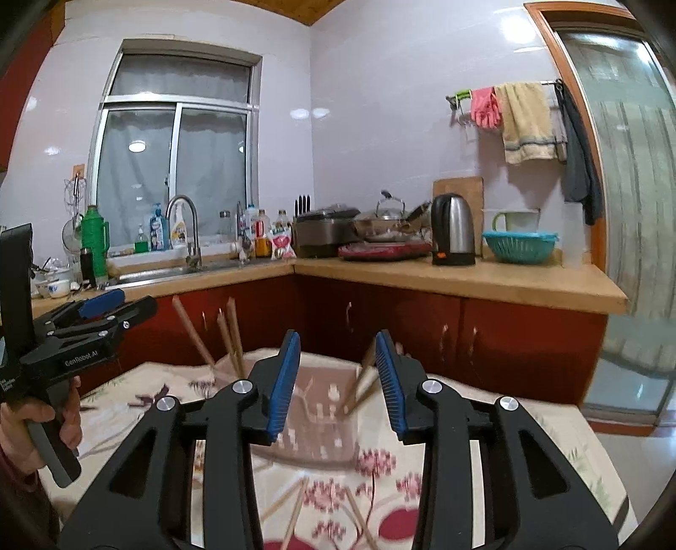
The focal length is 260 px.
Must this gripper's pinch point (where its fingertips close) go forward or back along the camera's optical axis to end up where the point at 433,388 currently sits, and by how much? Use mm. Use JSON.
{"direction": "back", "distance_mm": 55}

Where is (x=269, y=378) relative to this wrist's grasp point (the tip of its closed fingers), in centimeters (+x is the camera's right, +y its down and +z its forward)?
(-2.6, 0.2, -4.3)

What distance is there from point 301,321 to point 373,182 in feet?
2.851

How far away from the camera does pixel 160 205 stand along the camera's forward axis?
3.815 feet

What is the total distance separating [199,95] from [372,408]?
2064 mm

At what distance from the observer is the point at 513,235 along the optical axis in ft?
2.199

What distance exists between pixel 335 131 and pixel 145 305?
67.99 inches

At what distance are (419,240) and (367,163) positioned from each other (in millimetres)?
675

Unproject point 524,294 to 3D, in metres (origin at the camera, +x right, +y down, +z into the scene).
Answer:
(0.396, 0.045, 0.449)

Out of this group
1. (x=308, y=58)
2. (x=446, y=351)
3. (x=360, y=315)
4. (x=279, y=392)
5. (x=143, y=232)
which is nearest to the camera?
(x=279, y=392)

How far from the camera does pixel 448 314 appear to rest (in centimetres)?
60.4

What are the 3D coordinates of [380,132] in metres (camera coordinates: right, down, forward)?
(0.240, -0.804, 1.327)

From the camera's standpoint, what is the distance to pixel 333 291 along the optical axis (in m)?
0.932

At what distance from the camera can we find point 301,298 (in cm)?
109.3

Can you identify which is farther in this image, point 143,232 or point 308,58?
point 308,58

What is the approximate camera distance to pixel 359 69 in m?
1.330

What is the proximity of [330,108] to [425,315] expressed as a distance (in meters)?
1.601

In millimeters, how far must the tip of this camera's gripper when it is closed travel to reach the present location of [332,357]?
909

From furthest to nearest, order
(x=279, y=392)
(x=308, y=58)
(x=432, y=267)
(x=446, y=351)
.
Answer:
(x=308, y=58), (x=432, y=267), (x=446, y=351), (x=279, y=392)

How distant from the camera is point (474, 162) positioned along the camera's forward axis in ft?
3.211

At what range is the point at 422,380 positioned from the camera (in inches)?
3.23

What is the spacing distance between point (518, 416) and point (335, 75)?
205.5cm

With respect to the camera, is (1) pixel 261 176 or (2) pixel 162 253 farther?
(1) pixel 261 176

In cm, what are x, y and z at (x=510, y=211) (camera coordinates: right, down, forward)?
(59.8, -21.2, 74.5)

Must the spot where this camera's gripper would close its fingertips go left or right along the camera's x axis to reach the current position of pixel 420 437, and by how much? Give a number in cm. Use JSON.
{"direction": "right", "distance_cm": 2.2}

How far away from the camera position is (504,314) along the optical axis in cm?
49.9

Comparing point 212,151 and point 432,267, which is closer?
point 432,267
